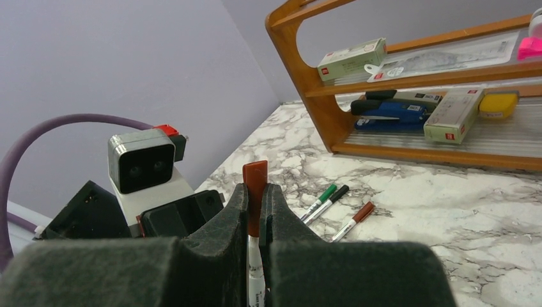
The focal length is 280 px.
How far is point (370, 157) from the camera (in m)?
0.543
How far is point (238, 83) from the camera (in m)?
0.909
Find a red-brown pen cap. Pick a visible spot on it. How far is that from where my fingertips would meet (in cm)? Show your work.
Where the fingertips would meet: pixel (260, 189), depth: about 14.9 cm
Red-brown pen cap: pixel (365, 210), depth: about 43.7 cm
Ahead = object depth - fingertip depth = 43.7 - 14.9 = 28.8 cm
Right of the fingertips: about 15.3 cm
Down from the fingertips: about 6.9 cm
Straight-line distance = sqrt(ahead^2 + right^2 + down^2) = sqrt(28.8^2 + 15.3^2 + 6.9^2) = 33.3 cm
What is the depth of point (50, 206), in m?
0.616
